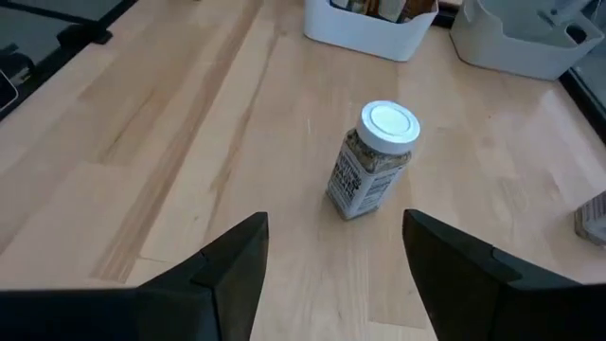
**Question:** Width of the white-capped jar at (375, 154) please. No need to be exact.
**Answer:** It's about 5 centimetres across.

